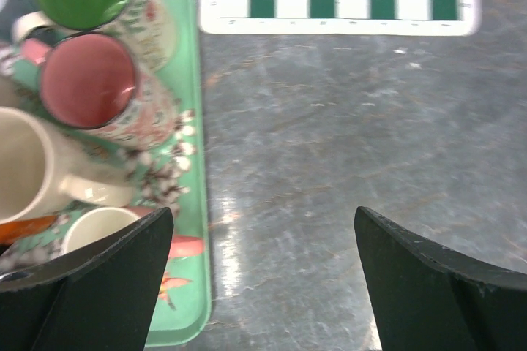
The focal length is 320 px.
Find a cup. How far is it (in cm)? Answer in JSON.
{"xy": [23, 170], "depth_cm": 29.9}
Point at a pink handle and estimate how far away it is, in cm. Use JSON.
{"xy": [34, 49], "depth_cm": 27.6}
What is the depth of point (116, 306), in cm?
9.3
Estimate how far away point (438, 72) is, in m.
0.378
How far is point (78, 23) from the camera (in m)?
0.278
